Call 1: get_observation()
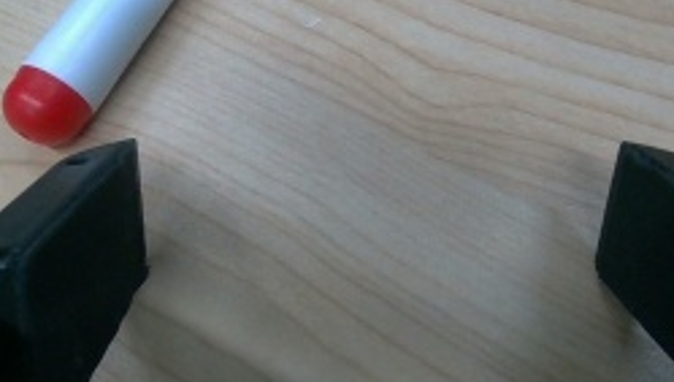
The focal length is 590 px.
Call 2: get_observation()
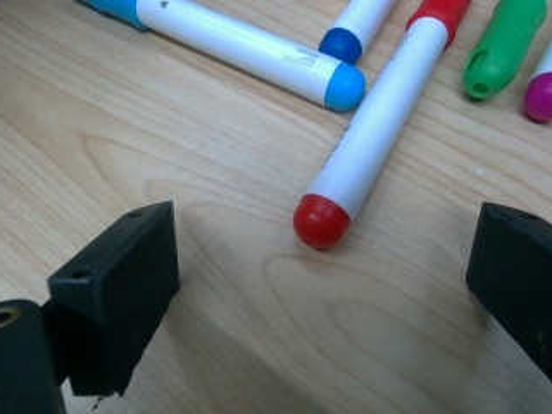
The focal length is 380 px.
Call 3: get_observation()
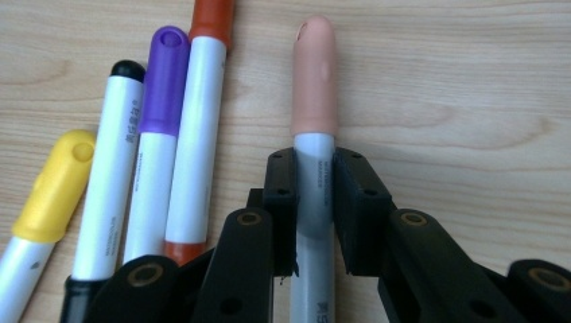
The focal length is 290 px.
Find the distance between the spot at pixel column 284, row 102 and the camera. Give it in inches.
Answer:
Approximately 4.9in
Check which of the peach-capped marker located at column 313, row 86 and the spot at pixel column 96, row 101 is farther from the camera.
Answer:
The spot at pixel column 96, row 101
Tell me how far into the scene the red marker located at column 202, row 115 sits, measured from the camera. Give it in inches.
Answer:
Approximately 4.5in
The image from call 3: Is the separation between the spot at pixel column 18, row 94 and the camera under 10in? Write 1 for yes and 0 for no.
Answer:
1
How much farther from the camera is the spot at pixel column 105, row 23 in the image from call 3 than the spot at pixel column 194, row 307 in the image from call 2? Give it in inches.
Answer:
1.7in
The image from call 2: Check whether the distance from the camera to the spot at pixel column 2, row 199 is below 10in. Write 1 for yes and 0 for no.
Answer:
1
